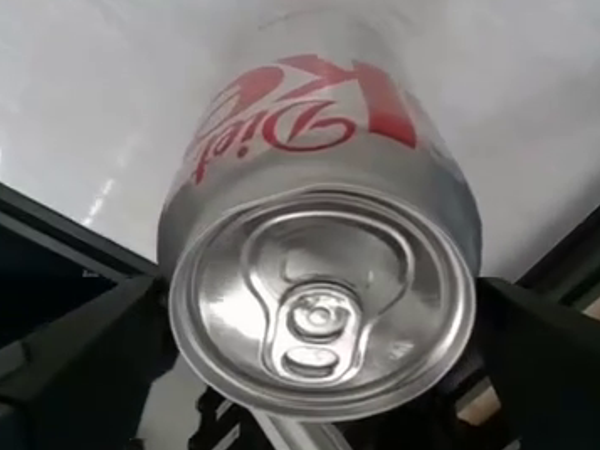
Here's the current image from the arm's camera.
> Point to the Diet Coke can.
318,264
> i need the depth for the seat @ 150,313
seat not visible
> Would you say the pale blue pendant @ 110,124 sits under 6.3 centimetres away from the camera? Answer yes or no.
not in this picture
